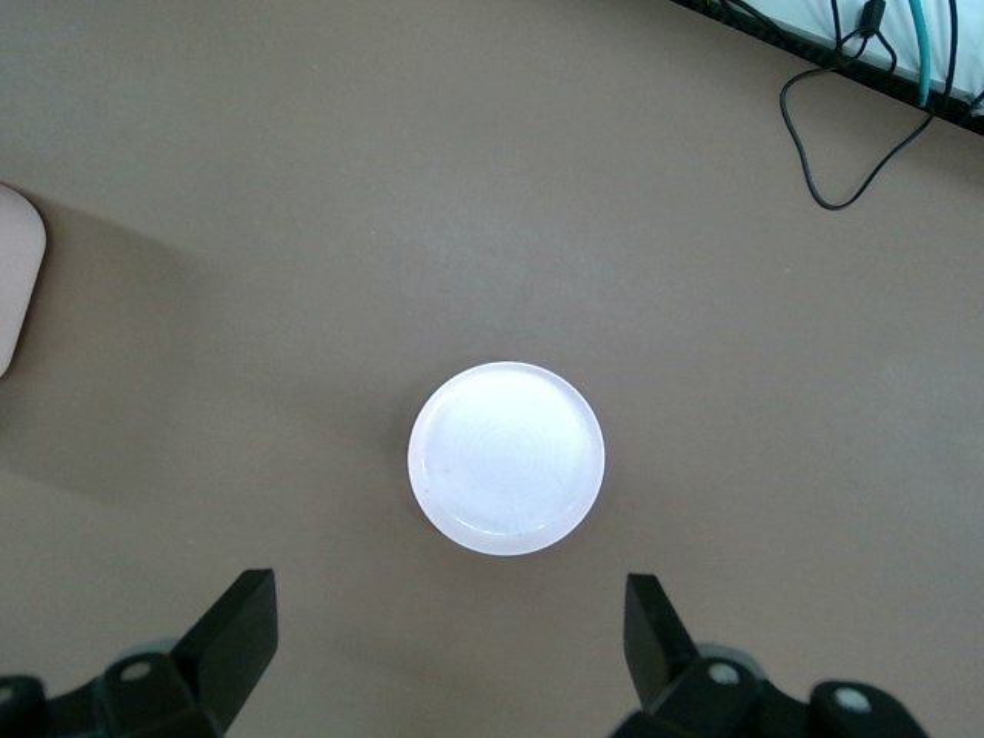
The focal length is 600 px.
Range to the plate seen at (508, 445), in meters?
0.57
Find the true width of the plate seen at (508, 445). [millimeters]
184
